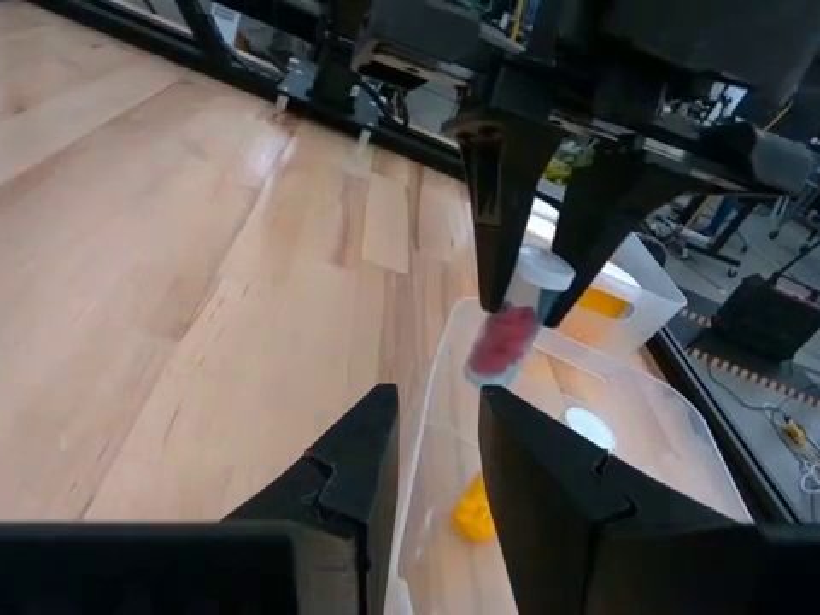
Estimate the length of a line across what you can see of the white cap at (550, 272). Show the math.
Physical span ≈ 2.3 cm
Endpoints: (519, 256), (570, 282)
Span in the image = √((570 - 519)² + (282 - 256)²) = 57 px
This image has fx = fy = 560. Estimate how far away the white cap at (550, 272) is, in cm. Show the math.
Distance = focal length × physical span / span in the image = 560 × 2.3 / 57 = 22.6 cm
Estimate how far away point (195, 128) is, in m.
0.53
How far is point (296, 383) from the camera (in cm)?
30.7
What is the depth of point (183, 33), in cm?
68.1
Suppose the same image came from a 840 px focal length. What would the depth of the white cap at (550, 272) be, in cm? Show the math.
Distance = focal length × physical span / span in the image = 840 × 2.3 / 57 = 33.9 cm
